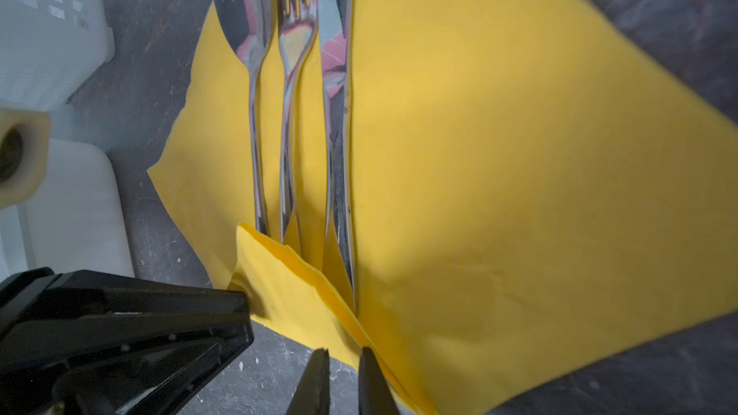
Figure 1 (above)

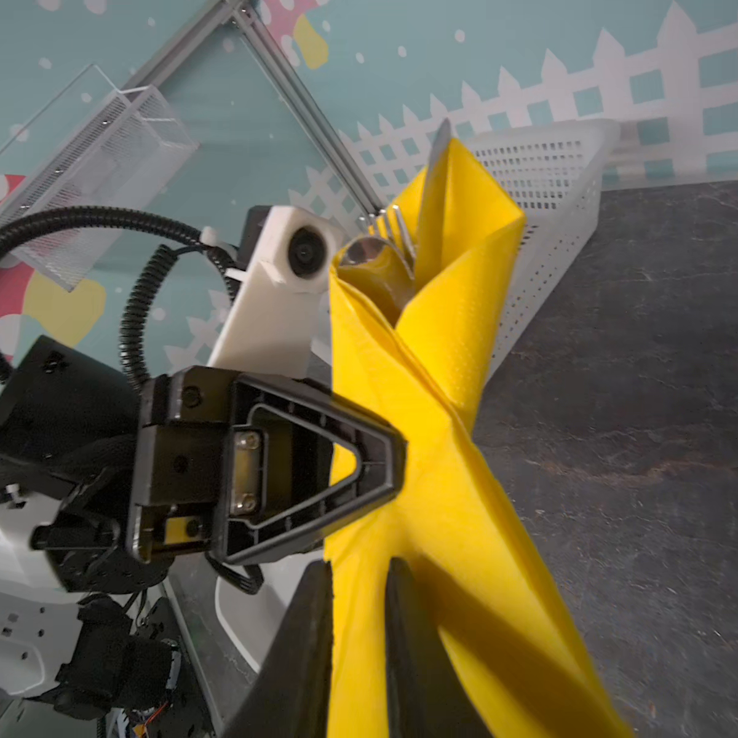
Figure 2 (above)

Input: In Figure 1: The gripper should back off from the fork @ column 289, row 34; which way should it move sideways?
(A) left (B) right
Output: B
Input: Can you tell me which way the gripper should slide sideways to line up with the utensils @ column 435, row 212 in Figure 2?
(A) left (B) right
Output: B
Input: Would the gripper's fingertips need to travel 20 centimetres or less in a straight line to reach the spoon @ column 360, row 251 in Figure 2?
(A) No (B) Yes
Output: B
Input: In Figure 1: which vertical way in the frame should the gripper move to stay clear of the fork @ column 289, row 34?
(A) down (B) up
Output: A
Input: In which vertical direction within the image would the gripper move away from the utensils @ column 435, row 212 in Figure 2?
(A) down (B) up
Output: A
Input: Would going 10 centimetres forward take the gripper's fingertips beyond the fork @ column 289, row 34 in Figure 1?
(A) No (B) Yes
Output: B
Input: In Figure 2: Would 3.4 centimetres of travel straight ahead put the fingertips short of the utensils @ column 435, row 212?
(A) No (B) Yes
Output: B
